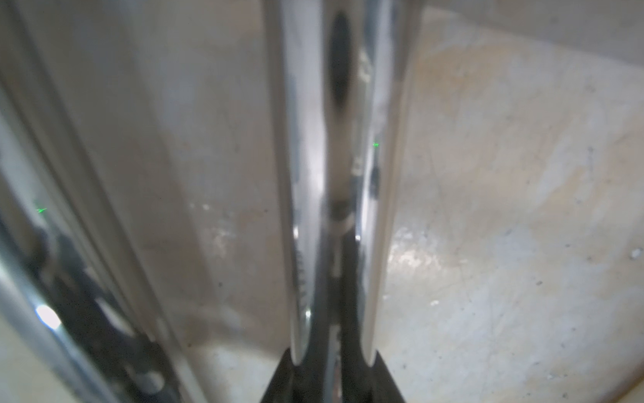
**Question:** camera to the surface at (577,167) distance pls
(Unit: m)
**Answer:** 0.073m

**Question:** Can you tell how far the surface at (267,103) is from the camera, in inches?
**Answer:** 2.3in

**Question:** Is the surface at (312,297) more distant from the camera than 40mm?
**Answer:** yes

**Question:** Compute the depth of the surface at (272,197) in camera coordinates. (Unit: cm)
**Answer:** 6.8cm

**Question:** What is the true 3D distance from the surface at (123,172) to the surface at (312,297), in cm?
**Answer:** 5.8cm

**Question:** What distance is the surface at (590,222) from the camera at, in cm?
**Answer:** 8.2cm

